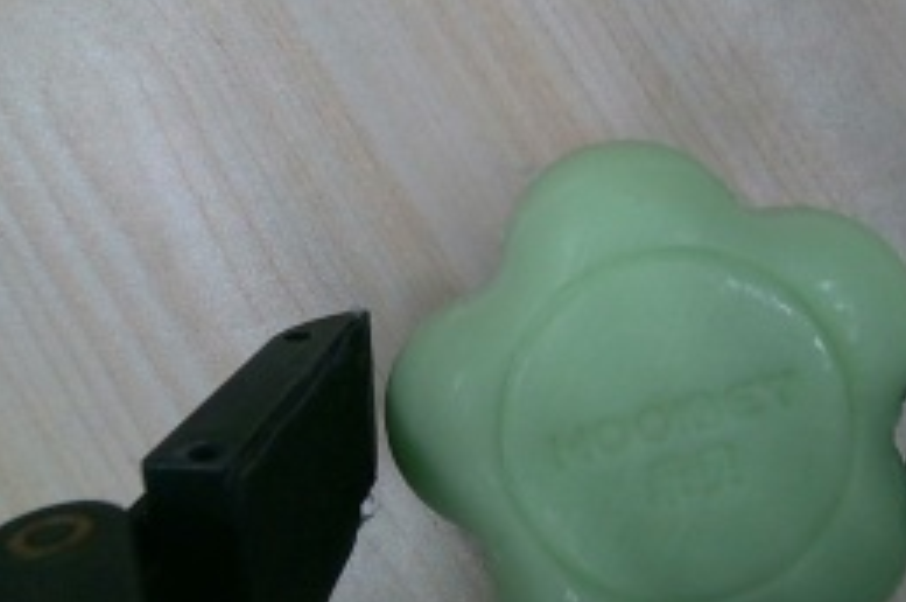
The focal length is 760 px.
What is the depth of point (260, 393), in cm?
7.1
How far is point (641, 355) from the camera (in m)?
0.080
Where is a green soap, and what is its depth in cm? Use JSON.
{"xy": [645, 397], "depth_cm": 8.0}
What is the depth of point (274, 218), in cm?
11.6
